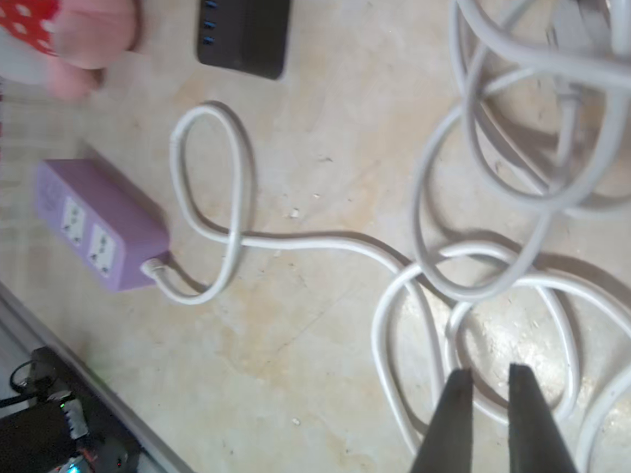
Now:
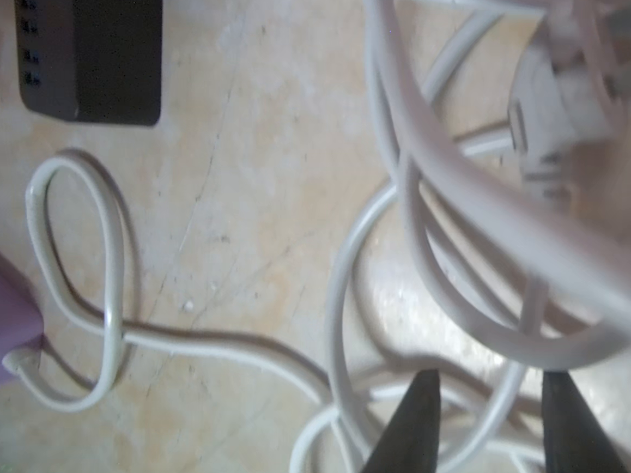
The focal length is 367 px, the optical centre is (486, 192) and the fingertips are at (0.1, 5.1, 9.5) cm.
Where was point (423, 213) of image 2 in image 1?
[482, 116]
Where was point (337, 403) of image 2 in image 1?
[412, 266]
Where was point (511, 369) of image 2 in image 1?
[540, 222]
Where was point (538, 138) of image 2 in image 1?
[566, 47]
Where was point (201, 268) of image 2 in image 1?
[307, 184]
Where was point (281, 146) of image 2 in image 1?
[378, 86]
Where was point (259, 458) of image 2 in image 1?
[342, 331]
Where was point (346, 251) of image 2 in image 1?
[423, 157]
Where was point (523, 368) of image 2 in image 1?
[548, 219]
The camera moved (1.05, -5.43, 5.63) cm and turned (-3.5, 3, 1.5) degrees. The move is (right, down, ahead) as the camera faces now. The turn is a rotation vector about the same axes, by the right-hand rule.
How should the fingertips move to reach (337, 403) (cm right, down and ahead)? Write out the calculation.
In image 1: (412, 266)
Lens distortion: small
Corrected for the turn = (412, 266) rotated by (3.5, -3, -1.5) degrees = (394, 246)
Shift in y = 246 − 403 = -157 px
Pixels from centre = 246 − 192 = 54 px
Depth = (focal length × move down − pixels from centre × move ahead) / shift = (367 × (-5.43) − 54 × 5.63) / (-157) = (-1992.81 − 304.02) / (-157) = -2296.83 / (-157) = 14.6 cm
Right of the camera ≈ -5.9 cm
Down from the camera ≈ 7.9 cm
Offset = (right, down, depth) − fingertips = (-5.9, 7.9, 14.6) − (0.1, 5.1, 9.5) = (-6.0, 2.8, 5.1) cm
Between the fingers? no
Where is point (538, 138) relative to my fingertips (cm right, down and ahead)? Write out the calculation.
In image 1: (566, 47)
Lens distortion: small, but non-square pixels can throw off triangulation
Estimated depth ≈ 9.9 cm
Right of the camera = (x − centre x) × depth / focal length = (538 − 486) × 9.9 / 367 = 1.4 cm
Down from the camera = (y − centre y) × depth / focal length = (138 − 192) × 9.9 / 367 = -1.5 cm
Offset = (right, down, depth) − fingertips = (1.4, -1.5, 9.9) − (0.1, 5.1, 9.5) = (1.3, -6.6, 0.4) cm
Between the fingers? no
